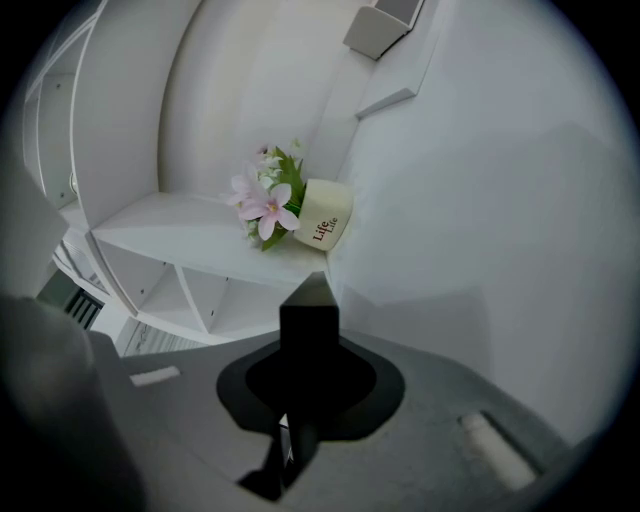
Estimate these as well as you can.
Input: Which one is closer up, pixel (325, 119) or pixel (415, 221)?
Output: Pixel (415, 221).
Input: Q: distance between pixel (446, 259) and pixel (184, 262)? A rough figure will do.
Output: ~29 centimetres.
Input: How far is pixel (184, 262) from where the picture was taken? A rough figure will do.
Output: ~18 centimetres.
Input: What is the depth value of pixel (446, 259)? A rough figure will do.
Output: ~8 centimetres.
Input: how far away is pixel (282, 175) from the camera in this shot
A rough figure will do.
Output: ~18 centimetres.
